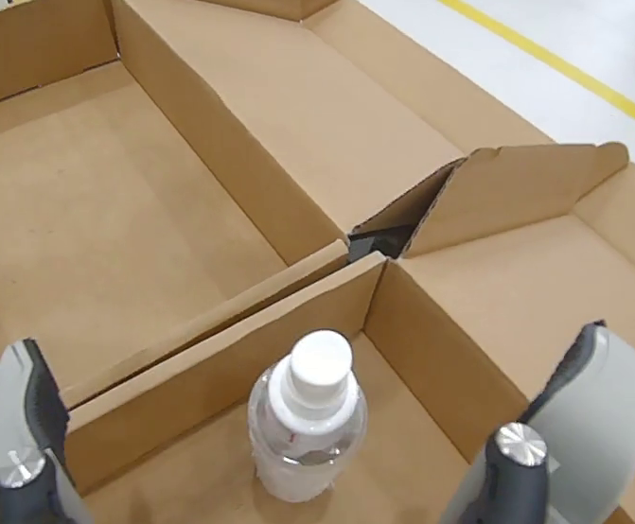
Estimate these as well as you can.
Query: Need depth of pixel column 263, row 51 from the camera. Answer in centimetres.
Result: 37 cm
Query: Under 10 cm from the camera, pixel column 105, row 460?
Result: no
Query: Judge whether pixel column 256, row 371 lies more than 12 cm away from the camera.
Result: yes
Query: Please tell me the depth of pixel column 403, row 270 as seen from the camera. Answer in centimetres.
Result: 22 cm
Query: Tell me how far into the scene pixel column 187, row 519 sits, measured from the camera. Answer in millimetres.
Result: 203 mm
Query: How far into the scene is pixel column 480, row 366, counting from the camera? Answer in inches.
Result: 8 in
